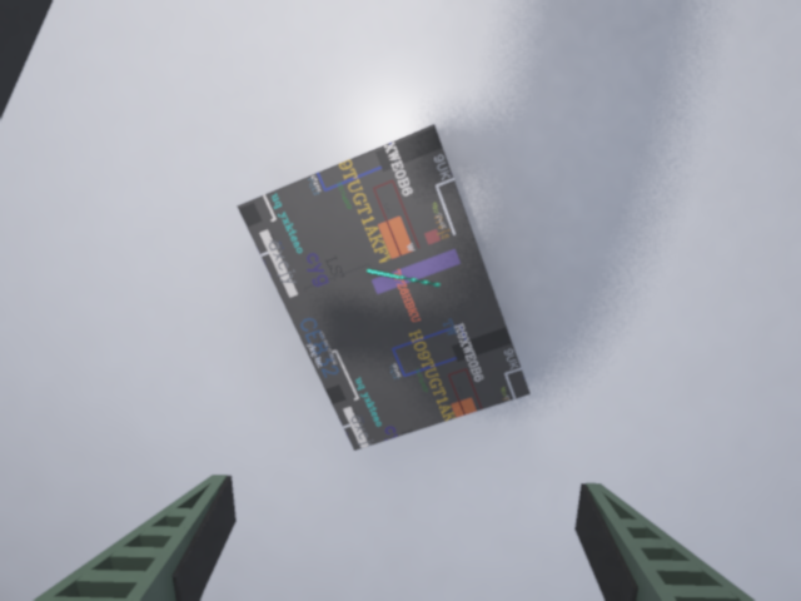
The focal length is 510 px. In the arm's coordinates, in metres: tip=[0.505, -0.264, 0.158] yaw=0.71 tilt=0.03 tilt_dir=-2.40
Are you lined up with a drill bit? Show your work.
Drill bit: pixel (401, 277)
Spot straight below the gripper: (416, 283)
Error right in the image ~ -0.010 m
Error up in the image ~ 0.005 m
Image right, in the arm's axes = (cos(yaw), sin(yaw)) = (cos(0.71), sin(0.71)) = (0.758, 0.652)
Image up, in the arm's axes = (-sin(yaw), cos(yaw)) = (-0.652, 0.758)
Move = error right * image right + error up * image up = -0.010 * (0.758, 0.652) + 0.005 * (-0.652, 0.758) = (-0.011, -0.003) m
Goal = tip + move = (0.505, -0.264) + (-0.011, -0.003) = (0.494, -0.267) m
Distance to move = sqrt((-0.011)**2 + (-0.003)**2) = 0.011 m
Lined up (within 0.02 m)? 0.011 < 0.02, so yes
